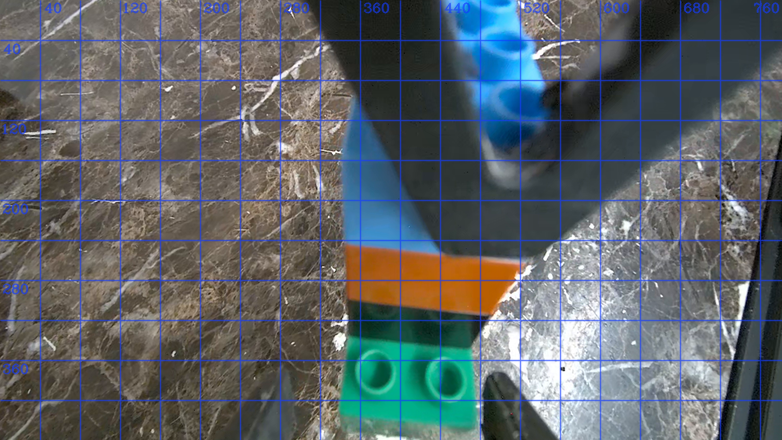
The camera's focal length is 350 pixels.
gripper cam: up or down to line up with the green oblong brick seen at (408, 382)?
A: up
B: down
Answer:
A
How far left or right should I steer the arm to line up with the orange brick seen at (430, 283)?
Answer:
0.9 cm right
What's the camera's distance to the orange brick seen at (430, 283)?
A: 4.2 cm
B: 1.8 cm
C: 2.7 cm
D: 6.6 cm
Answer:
D
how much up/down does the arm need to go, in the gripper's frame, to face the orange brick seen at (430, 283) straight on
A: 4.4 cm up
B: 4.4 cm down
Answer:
A
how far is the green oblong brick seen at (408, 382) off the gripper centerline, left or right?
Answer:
0.5 cm right
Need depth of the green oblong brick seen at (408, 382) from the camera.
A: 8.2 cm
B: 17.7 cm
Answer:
A
